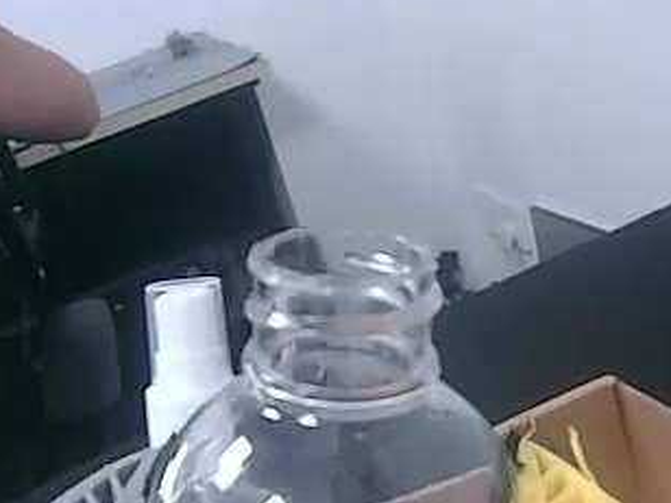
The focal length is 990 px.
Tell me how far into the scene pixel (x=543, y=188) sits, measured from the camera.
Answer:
1.40 meters
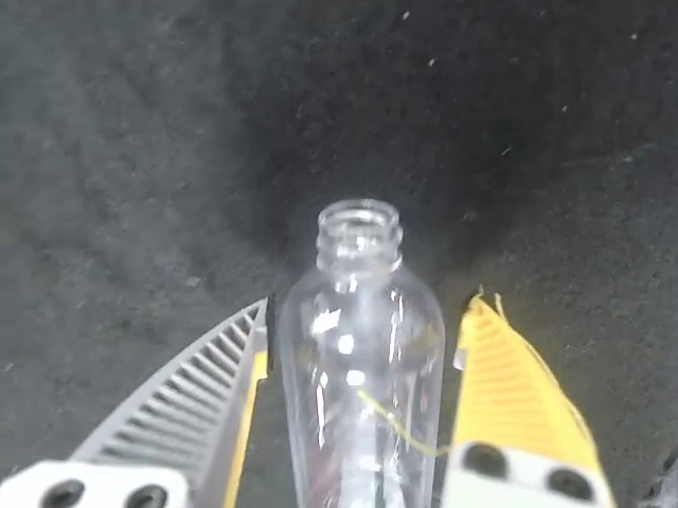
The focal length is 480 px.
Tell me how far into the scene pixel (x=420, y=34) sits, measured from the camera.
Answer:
0.11 meters
